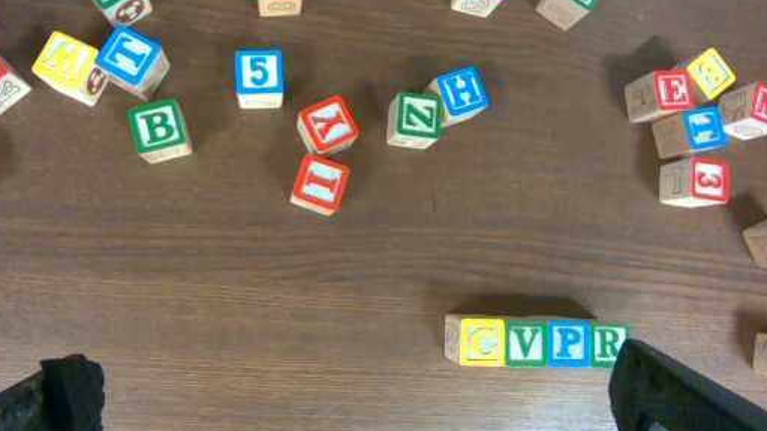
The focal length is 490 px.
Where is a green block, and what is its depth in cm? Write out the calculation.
Location: (526, 341)
Edges: (527, 321), (527, 365)
Span in the image = 365 - 321 = 44 px
Real span: about 2.9 cm
Depth = focal length * real span / span in the image = 490 * 2.9 / 44 = 32.3 cm
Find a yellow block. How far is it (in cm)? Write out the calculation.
Location: (483, 331)
Edges: (482, 319), (482, 365)
Span in the image = 365 - 319 = 46 px
Real span: about 3.0 cm
Depth = focal length * real span / span in the image = 490 * 3.0 / 46 = 32.0 cm
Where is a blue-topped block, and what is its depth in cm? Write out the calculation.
Location: (570, 349)
Edges: (570, 321), (570, 367)
Span in the image = 367 - 321 = 46 px
Real span: about 3.1 cm
Depth = focal length * real span / span in the image = 490 * 3.1 / 46 = 33.0 cm
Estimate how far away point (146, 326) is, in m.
0.316
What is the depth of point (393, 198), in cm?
34.9
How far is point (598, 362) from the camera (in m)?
0.324
